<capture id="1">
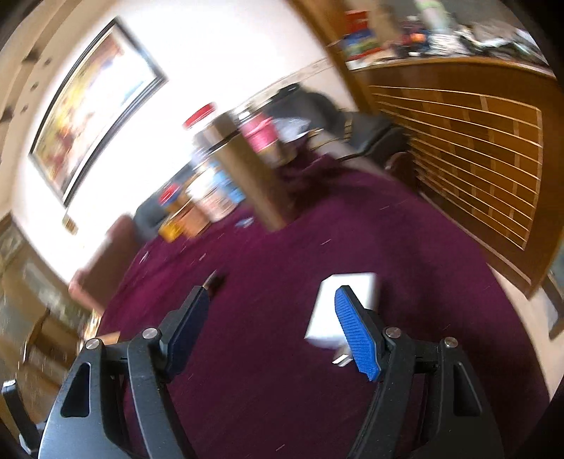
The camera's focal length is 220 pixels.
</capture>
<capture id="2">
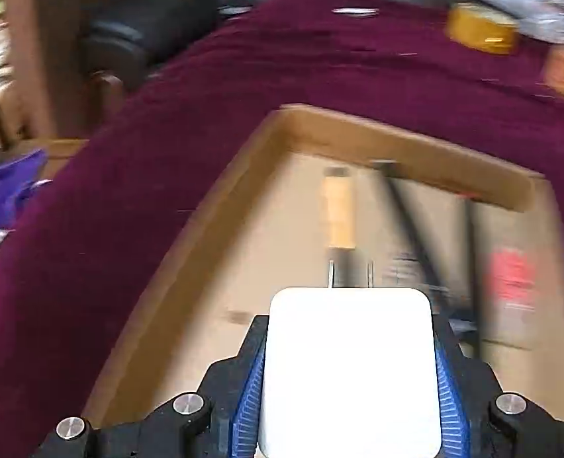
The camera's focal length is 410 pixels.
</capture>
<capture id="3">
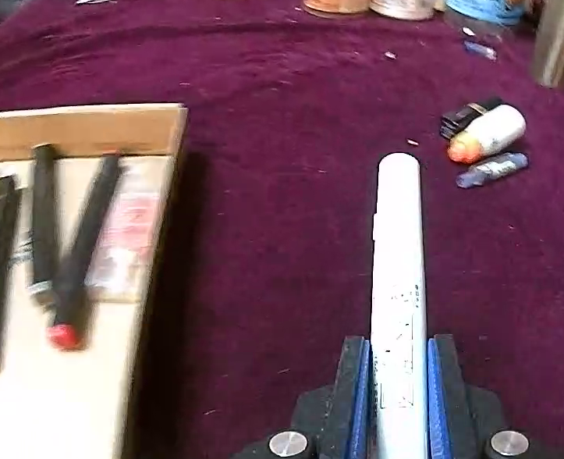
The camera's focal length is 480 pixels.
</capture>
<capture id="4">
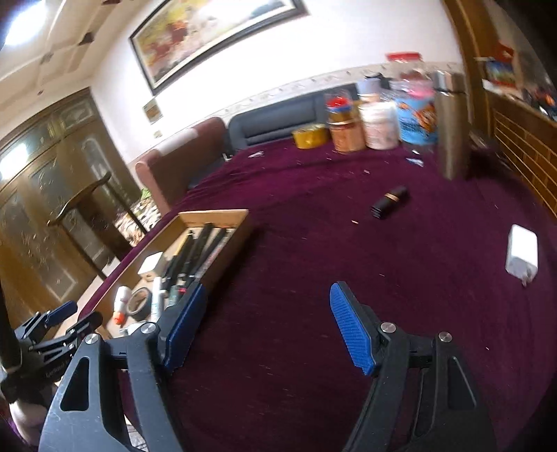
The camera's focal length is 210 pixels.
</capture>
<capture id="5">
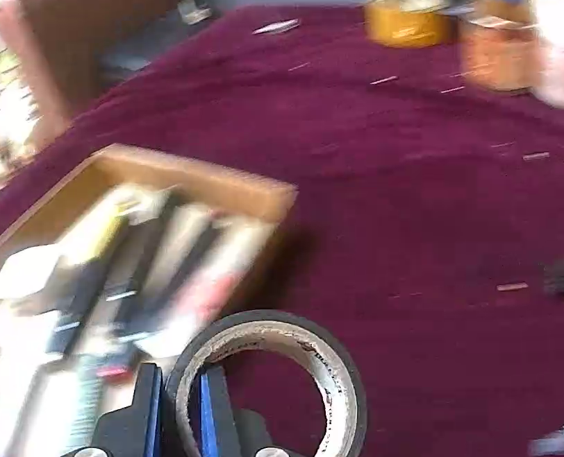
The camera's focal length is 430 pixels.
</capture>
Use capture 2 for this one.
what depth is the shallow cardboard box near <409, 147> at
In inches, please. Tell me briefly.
Depth: 10.0 inches.

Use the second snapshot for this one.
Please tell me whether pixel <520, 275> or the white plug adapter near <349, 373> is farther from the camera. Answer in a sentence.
Pixel <520, 275> is the farther one.

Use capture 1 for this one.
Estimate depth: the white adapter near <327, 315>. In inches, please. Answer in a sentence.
The depth is 6.2 inches.

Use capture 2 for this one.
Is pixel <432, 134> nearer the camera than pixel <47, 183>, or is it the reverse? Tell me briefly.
Looks like pixel <47, 183>.

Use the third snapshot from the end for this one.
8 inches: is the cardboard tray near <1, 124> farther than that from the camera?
Yes.

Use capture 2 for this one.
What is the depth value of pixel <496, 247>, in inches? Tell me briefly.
Maybe 9.1 inches.

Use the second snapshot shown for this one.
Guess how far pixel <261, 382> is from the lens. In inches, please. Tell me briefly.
Approximately 3.9 inches.

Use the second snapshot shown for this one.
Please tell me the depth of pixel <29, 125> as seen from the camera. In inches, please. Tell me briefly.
Estimated at 46.6 inches.

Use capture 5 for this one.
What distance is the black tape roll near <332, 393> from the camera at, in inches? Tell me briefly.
Somewhere near 4.6 inches.

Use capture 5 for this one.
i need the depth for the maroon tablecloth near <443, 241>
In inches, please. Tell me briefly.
11.1 inches, roughly.

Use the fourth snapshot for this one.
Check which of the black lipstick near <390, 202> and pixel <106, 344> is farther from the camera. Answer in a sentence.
The black lipstick near <390, 202> sits farther back.

